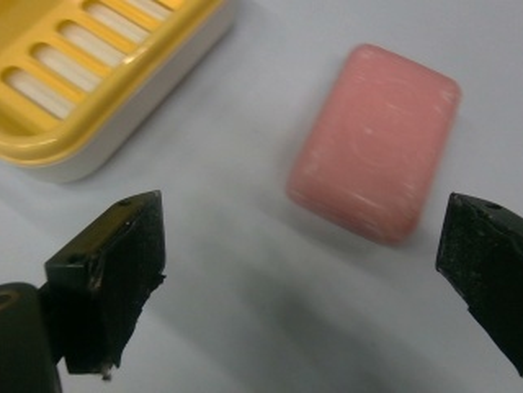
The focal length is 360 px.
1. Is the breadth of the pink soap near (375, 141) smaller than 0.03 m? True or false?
false
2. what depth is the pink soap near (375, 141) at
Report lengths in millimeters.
140 mm
